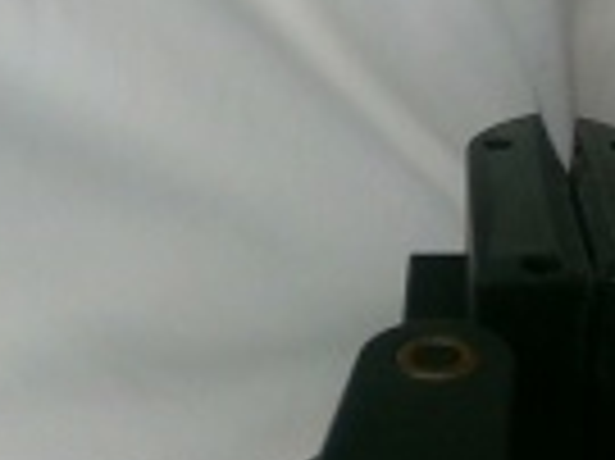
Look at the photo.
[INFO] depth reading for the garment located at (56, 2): 19.4 cm
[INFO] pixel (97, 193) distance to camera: 18.7 cm
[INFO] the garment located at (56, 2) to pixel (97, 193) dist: 3.8 cm
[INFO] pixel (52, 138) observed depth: 19.0 cm
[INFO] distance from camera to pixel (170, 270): 18.2 cm
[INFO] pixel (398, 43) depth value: 17.4 cm
